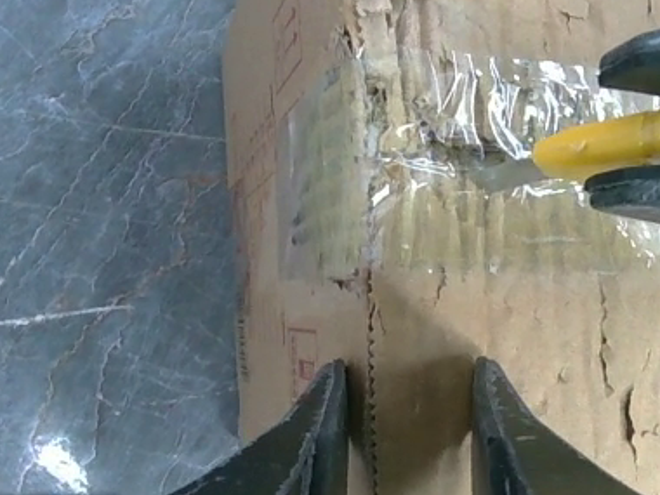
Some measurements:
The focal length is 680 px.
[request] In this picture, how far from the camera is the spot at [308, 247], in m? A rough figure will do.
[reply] About 0.18 meters.
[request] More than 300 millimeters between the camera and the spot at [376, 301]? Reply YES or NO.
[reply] NO.
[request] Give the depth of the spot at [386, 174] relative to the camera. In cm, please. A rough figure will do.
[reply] About 14 centimeters.
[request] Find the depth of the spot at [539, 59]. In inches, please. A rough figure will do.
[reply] About 6 inches.
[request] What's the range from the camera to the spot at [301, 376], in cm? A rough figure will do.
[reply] About 19 centimeters.
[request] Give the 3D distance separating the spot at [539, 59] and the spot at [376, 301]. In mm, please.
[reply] About 67 millimeters.
